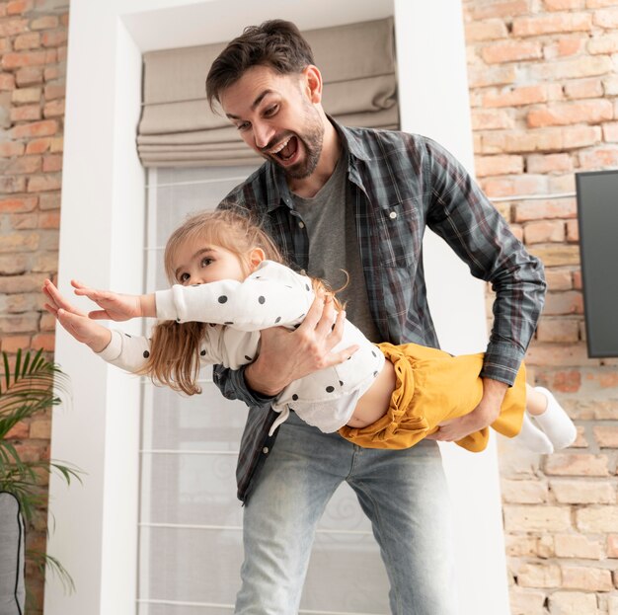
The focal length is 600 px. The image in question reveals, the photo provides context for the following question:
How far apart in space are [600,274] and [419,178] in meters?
0.80

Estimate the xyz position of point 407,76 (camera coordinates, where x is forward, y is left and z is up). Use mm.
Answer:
(2166, -357, 839)

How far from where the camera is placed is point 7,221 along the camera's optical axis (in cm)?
260

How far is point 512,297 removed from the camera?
4.76ft

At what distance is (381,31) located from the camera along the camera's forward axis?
243 centimetres

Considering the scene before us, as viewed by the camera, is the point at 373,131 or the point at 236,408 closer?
the point at 373,131

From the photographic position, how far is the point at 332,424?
1.24 m

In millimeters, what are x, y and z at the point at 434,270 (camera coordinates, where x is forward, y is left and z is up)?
(2055, -433, 126)

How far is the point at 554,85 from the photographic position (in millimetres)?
2178

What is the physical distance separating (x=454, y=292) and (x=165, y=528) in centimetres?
150

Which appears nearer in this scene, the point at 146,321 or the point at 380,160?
the point at 380,160

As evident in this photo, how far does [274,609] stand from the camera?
49.0 inches

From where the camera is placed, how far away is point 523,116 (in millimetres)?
2188

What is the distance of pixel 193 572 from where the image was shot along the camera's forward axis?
238cm

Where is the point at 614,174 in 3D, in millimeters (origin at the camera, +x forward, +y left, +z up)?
(1905, -976, 426)

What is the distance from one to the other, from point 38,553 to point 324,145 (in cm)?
176

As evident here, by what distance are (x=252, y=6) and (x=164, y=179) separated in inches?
31.7

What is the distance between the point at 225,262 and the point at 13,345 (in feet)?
5.57

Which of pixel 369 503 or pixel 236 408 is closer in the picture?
pixel 369 503

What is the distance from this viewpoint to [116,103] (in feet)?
8.00

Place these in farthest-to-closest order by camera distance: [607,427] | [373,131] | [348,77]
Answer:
1. [348,77]
2. [607,427]
3. [373,131]

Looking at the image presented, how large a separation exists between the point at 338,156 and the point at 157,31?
143 centimetres

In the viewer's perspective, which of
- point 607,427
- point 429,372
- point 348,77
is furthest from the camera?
point 348,77
